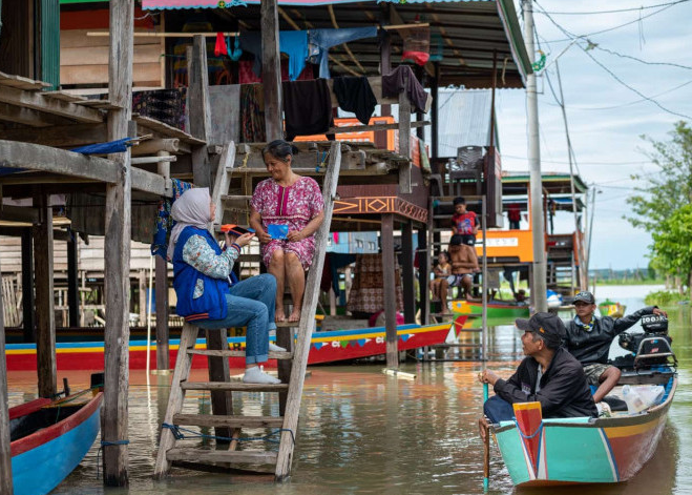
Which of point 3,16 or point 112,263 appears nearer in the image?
point 112,263

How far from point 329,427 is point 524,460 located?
14.7 feet

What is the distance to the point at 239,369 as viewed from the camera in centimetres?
1769

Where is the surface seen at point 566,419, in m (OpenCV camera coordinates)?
(1.51, 1.18, 7.08)

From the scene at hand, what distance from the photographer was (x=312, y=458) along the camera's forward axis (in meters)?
9.38

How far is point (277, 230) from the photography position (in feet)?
29.1

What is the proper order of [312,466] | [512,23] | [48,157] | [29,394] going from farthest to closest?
[512,23], [29,394], [312,466], [48,157]

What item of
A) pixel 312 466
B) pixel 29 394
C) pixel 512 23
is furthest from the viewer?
pixel 512 23

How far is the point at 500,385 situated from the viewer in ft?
25.1

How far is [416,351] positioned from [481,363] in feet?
4.33

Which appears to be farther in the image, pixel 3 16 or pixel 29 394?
pixel 29 394

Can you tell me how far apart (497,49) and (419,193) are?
10.2ft

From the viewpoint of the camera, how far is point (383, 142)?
682 inches

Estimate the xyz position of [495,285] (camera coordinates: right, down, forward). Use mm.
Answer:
(4711, 1195, 32662)

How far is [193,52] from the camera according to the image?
983cm

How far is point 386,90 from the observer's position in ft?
42.9

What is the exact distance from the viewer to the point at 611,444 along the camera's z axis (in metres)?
7.39

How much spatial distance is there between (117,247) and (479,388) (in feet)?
26.3

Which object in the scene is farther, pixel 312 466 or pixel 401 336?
pixel 401 336

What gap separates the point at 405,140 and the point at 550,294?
23.9 metres

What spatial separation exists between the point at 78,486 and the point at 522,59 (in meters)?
14.2

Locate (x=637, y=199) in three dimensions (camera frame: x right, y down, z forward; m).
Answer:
(13.71, -2.27, 48.63)

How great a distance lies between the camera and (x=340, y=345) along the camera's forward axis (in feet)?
57.1
